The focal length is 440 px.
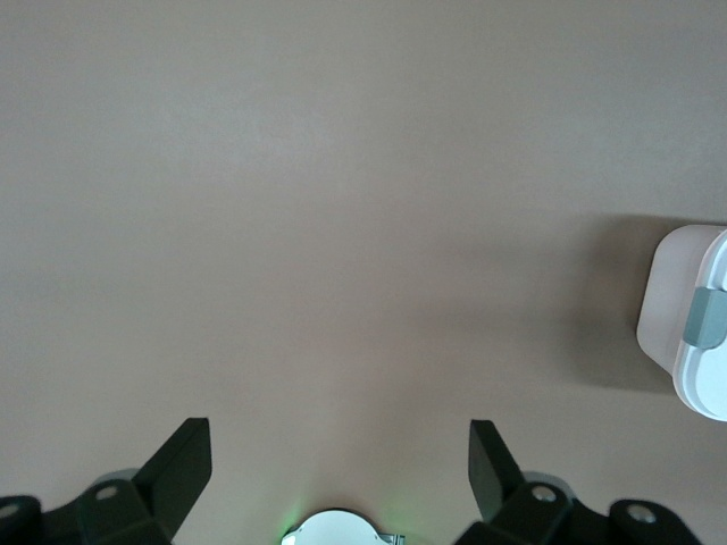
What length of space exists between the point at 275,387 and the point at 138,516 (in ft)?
1.985

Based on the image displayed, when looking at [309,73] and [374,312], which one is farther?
[374,312]

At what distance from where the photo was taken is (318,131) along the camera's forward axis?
0.600 metres

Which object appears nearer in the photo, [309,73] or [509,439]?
[309,73]

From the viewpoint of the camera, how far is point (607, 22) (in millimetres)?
555

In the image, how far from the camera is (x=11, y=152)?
62.3 centimetres

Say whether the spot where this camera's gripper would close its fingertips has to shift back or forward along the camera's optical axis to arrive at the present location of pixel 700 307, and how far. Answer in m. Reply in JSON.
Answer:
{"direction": "forward", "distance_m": 0.307}

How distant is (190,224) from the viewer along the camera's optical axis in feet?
2.081

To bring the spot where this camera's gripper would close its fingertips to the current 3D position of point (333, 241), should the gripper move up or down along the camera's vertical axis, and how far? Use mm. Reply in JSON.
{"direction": "up", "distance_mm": 114}

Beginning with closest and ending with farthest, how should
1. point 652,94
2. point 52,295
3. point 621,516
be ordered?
1. point 621,516
2. point 652,94
3. point 52,295

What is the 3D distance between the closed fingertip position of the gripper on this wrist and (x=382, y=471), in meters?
0.598

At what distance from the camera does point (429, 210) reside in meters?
0.615

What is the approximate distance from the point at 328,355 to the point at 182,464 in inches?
21.32

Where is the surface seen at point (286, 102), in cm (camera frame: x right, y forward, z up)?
(-10.9, 59.3, 23.6)

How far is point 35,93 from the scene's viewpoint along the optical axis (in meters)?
0.605

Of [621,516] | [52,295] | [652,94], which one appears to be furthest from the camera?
[52,295]

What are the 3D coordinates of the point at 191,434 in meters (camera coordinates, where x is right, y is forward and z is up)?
(-0.055, 0.138, -0.049)

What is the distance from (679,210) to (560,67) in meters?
0.256

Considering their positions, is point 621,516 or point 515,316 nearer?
point 621,516

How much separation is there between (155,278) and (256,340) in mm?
176

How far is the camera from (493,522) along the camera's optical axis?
3.58 inches

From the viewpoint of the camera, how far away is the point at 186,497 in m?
0.134

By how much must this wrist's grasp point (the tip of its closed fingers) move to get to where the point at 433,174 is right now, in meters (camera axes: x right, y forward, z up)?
(0.101, 0.440, 0.204)

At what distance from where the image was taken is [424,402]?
67.7cm

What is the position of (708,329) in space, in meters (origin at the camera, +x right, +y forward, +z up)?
(0.367, 0.470, -0.057)

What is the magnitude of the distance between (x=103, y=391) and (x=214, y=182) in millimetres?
384

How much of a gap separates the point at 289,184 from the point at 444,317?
29.4cm
